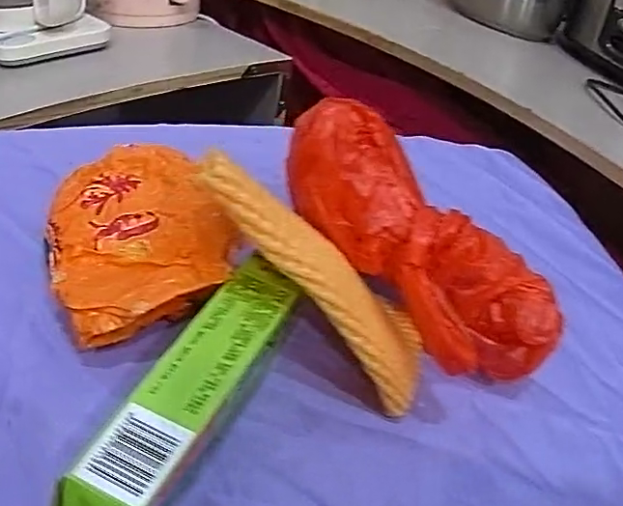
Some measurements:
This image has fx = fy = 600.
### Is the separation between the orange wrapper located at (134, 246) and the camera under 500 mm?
Yes

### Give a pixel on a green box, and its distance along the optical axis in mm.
(178, 410), 185 mm

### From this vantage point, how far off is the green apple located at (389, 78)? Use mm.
No green apple in this image

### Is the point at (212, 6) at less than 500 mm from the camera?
No

